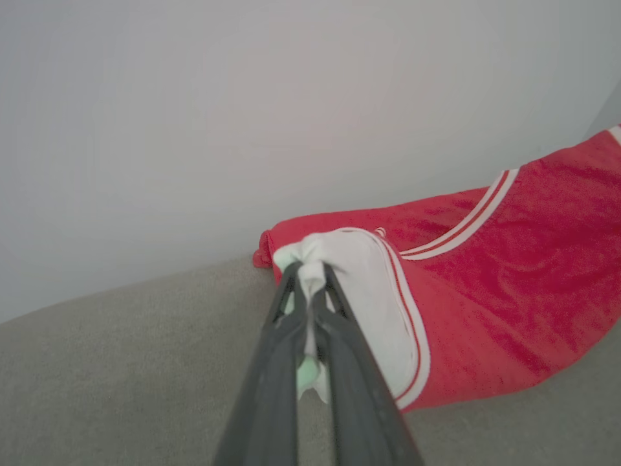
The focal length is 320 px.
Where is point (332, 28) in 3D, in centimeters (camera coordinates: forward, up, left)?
(30.5, 20.2, -2.2)

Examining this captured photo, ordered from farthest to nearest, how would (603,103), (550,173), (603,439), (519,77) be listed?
(603,103), (519,77), (550,173), (603,439)

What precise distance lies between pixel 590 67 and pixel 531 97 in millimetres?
101

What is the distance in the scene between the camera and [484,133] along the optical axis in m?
0.457

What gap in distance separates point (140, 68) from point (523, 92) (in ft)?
1.563

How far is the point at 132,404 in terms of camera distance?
23.6cm

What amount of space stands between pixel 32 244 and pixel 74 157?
0.151 metres

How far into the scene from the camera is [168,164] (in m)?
0.359

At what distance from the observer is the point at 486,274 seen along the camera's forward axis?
27.5 cm

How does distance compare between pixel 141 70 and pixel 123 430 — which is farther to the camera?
pixel 141 70

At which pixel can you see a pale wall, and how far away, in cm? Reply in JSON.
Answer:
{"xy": [220, 116], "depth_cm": 33.5}

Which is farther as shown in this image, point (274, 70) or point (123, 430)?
point (274, 70)

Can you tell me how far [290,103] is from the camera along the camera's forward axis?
345 millimetres

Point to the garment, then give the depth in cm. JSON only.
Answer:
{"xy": [518, 271], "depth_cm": 27.2}

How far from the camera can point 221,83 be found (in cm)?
31.2

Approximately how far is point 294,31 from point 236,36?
0.183 feet

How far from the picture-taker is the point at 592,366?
25.8 centimetres

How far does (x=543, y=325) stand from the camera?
25.2cm

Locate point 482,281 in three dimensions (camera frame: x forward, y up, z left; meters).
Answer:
(0.271, -0.041, -0.147)
